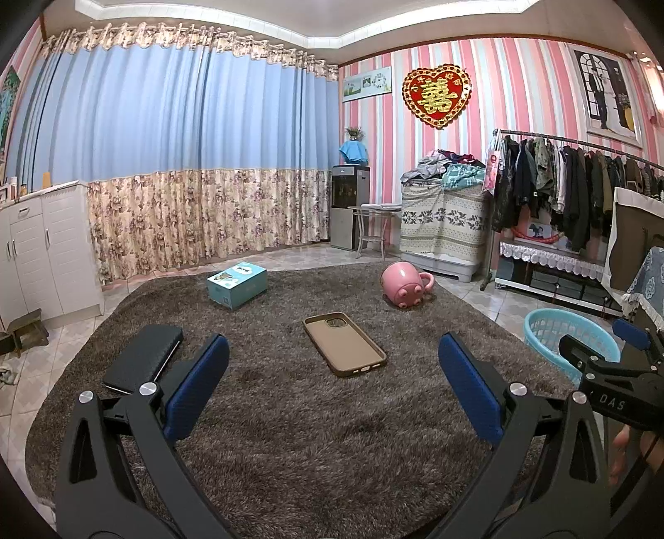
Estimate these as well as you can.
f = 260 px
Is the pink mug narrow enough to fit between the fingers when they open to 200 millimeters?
Yep.
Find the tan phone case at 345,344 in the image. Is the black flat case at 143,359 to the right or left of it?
Left.
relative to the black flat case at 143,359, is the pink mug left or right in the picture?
Right.
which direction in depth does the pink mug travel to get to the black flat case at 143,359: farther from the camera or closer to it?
Closer.
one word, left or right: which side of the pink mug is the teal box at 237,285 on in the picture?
Left.
